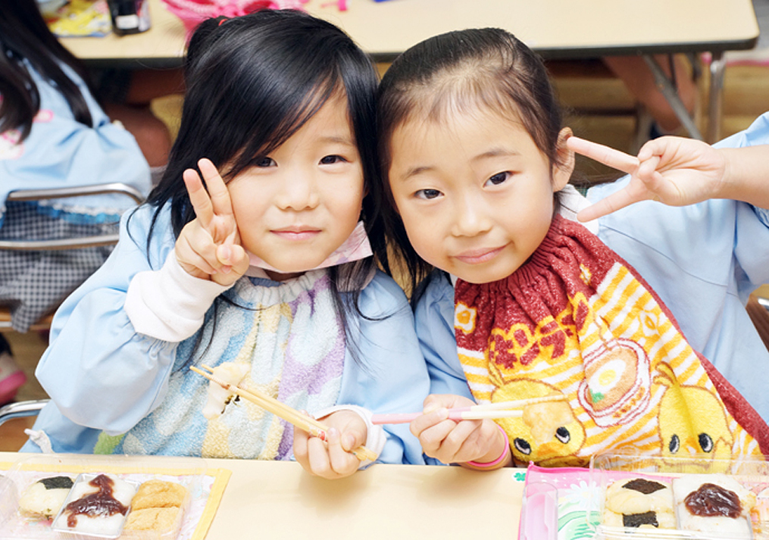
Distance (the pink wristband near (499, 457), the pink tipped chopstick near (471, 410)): 8.1 centimeters
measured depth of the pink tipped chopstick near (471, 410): 90.2 centimeters
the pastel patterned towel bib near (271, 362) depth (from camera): 106.7 centimeters
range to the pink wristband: 96.2 centimeters
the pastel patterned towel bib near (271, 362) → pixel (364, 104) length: 26.0 centimeters
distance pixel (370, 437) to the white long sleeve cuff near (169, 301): 21.3 centimeters
